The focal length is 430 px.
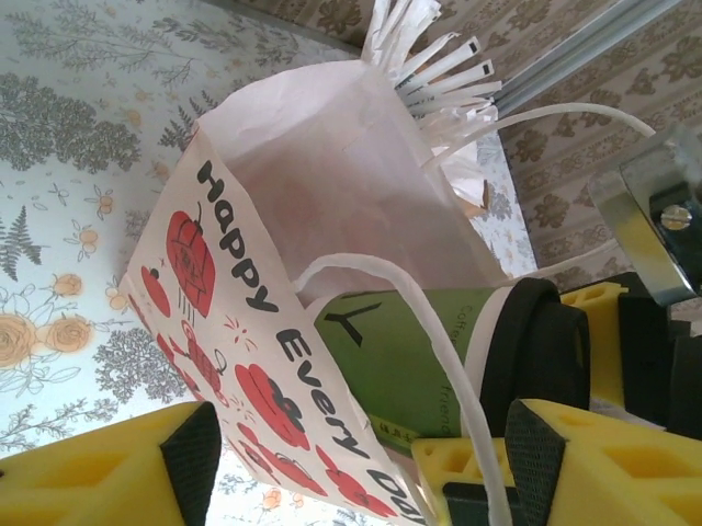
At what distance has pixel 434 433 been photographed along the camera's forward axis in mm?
149

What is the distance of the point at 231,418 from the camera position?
0.287m

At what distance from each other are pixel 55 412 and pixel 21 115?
24.7 centimetres

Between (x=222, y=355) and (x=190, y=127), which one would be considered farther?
(x=190, y=127)

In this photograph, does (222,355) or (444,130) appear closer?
(222,355)

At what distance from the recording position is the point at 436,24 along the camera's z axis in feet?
2.183

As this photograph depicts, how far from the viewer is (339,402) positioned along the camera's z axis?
0.524 feet

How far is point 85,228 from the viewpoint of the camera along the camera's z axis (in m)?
0.361

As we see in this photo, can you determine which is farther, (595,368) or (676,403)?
(595,368)

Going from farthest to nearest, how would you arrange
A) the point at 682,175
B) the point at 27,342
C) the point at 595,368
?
the point at 27,342 > the point at 595,368 > the point at 682,175

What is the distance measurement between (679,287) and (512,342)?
0.165 feet

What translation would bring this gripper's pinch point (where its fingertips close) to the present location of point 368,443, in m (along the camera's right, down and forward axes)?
(0.003, 0.032, 0.063)

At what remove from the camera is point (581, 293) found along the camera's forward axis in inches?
7.67

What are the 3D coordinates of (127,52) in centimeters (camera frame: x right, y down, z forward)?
(-23.0, -21.5, 42.9)

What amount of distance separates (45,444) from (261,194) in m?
0.243

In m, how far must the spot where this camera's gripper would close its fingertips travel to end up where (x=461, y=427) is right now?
0.062

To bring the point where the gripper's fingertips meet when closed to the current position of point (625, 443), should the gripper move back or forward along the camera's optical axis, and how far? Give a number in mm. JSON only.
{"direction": "back", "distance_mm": 24}

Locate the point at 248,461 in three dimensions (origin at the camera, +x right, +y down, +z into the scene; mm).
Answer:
(-86, 161, 344)

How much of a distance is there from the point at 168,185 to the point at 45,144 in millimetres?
252

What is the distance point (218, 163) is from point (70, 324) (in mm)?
259

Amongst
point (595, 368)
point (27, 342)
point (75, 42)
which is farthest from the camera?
point (75, 42)

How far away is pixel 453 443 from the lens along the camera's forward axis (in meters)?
0.140

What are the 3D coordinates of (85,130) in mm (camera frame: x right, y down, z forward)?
(-244, -120, 383)

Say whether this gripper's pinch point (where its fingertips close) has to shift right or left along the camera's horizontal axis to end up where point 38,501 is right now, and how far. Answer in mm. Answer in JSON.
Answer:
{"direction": "left", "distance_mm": 45}

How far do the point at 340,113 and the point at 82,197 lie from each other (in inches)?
10.23

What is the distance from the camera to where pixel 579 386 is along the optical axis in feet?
0.484

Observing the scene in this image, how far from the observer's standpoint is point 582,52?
752 millimetres
